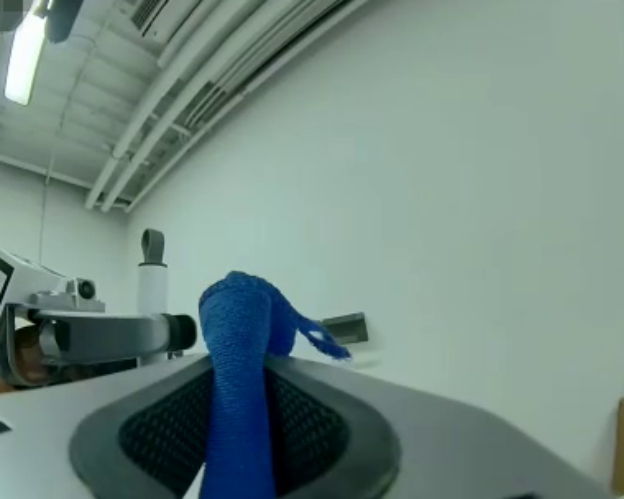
Check whether the surface at 92,164 lies at a greater depth than the cloth at 234,412. True or false? true
the surface at 194,250 or the surface at 301,233 nearer to camera surface at 301,233
Looking at this photo, what's the depth of the surface at 352,68 (millimetres)? Leave out the unit. 1081
Is the surface at 367,164 nearer to the camera than the surface at 302,176, or the other way round? surface at 367,164
